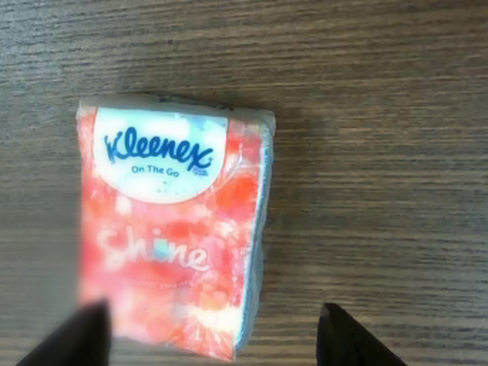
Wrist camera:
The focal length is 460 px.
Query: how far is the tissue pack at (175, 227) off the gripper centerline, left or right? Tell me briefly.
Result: Best guess: 1.0 cm to the left.
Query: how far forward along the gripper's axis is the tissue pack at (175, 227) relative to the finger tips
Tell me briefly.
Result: About 3.7 cm along the axis.
